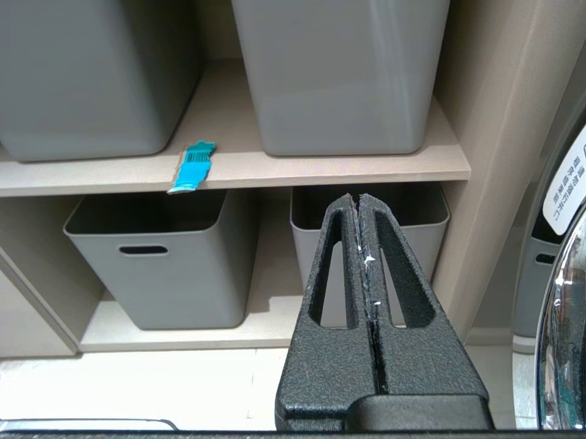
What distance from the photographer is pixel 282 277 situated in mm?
923

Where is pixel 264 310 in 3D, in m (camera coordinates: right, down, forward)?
(-0.062, 0.198, 0.873)

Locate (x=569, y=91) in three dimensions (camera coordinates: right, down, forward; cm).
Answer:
(27.4, -12.7, 36.8)

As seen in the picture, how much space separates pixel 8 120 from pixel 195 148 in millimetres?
244

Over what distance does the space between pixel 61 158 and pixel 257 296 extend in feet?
1.545

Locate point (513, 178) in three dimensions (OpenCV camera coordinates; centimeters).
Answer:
(26.7, -4.9, 45.9)

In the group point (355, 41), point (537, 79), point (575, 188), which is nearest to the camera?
point (575, 188)

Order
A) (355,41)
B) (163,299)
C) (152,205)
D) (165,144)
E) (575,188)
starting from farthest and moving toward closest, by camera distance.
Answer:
(152,205)
(163,299)
(165,144)
(355,41)
(575,188)

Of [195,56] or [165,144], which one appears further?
[195,56]

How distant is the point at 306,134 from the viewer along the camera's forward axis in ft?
1.770

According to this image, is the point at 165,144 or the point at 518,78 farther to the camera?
the point at 165,144

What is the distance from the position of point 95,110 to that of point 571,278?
57.9 cm

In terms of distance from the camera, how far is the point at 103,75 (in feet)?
1.676

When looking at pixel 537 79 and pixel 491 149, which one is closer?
pixel 537 79

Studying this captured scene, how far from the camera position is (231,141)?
62.0 centimetres

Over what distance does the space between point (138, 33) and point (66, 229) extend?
333 millimetres

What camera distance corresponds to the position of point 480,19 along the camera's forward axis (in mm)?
464

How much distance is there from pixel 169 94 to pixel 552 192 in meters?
0.536

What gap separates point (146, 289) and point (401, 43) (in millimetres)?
596

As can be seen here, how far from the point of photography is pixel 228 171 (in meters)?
0.565

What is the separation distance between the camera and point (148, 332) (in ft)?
2.809

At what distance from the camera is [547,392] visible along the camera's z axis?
335 mm

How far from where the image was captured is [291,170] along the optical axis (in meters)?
0.557
